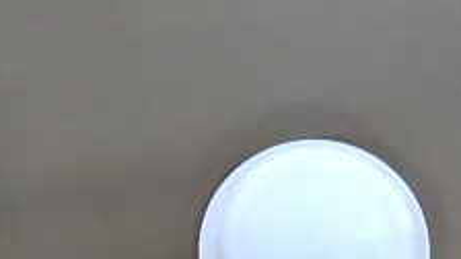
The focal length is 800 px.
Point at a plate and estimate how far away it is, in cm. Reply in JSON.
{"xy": [311, 225], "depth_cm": 64.6}
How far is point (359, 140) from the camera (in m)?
0.64
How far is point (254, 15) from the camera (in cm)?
63.2
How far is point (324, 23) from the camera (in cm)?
63.1
